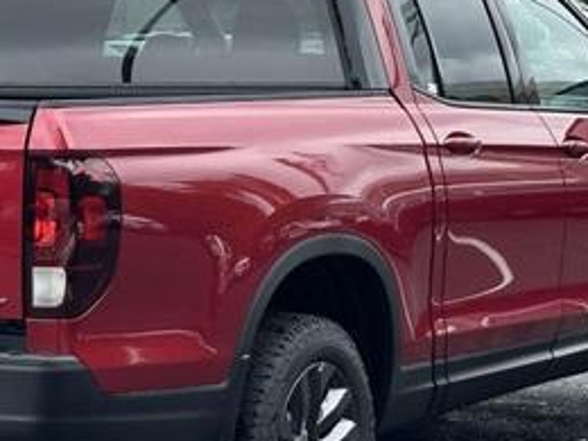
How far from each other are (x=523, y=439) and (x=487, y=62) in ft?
5.98

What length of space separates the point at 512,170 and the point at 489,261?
0.33 meters

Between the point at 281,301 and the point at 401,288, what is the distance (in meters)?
0.43

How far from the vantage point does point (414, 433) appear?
325 inches

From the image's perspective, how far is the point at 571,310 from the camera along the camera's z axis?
7194 mm

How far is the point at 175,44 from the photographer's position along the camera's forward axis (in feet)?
20.9

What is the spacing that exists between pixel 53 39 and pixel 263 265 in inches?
60.5

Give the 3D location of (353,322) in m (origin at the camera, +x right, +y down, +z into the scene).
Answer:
(0.17, 0.30, 6.16)

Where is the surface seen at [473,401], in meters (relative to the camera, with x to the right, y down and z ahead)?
(0.57, 0.57, 6.69)

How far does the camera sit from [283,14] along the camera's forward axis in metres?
6.36

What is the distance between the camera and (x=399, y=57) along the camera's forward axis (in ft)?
21.0

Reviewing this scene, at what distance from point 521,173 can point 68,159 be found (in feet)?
7.70

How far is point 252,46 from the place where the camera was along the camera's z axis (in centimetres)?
635

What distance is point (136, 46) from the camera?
6.42 metres

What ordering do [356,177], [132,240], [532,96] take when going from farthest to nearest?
1. [532,96]
2. [356,177]
3. [132,240]

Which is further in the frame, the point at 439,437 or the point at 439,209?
the point at 439,437

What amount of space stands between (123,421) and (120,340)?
0.65 ft

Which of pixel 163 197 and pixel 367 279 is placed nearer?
pixel 163 197

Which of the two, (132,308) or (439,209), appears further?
(439,209)

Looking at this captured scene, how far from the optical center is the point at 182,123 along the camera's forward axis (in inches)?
206

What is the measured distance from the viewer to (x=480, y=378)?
6.63 meters

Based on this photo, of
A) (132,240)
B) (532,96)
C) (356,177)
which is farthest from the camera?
(532,96)

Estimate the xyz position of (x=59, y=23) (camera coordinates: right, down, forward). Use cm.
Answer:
(-74, -62, 657)
